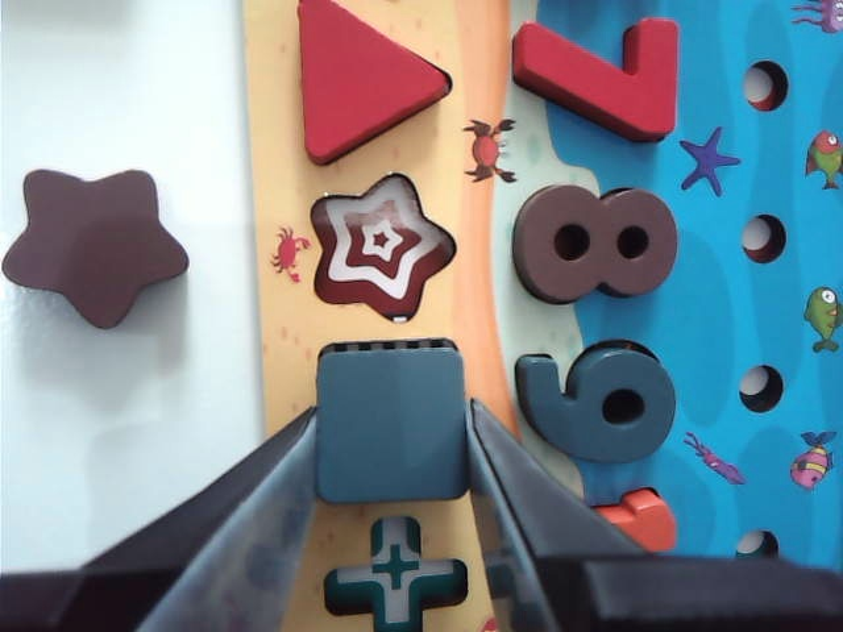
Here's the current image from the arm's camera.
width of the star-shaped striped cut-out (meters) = 0.033
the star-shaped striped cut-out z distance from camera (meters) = 0.145
